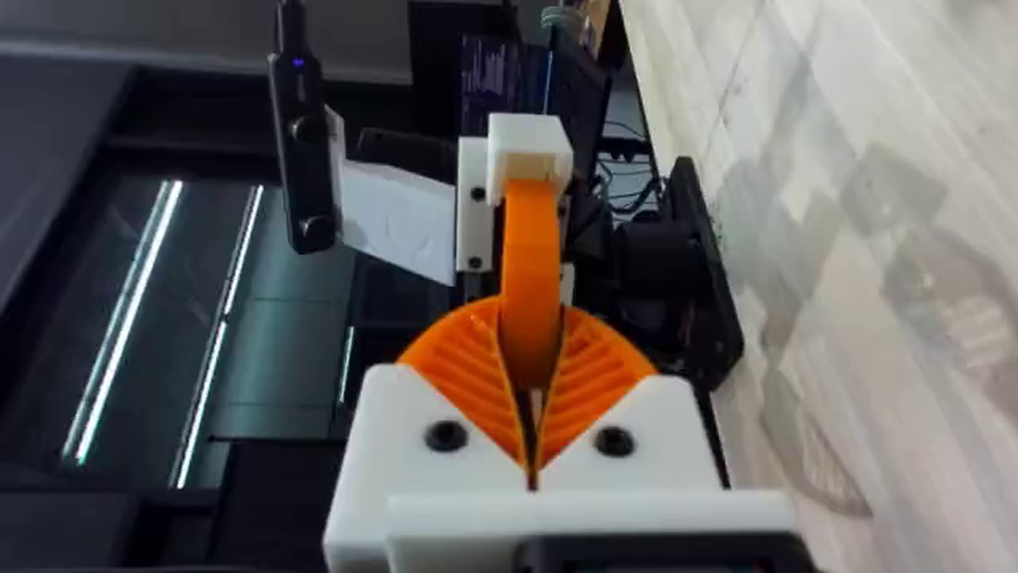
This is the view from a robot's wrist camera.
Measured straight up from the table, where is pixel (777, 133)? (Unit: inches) 0.0 inches
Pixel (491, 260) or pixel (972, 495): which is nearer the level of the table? pixel (972, 495)
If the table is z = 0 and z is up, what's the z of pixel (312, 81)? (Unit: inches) 11.2 inches
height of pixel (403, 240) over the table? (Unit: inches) 9.0 inches
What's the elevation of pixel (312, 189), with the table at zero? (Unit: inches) 11.3 inches
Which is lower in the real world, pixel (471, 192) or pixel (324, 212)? pixel (471, 192)
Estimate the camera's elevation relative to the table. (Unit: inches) 7.3 inches
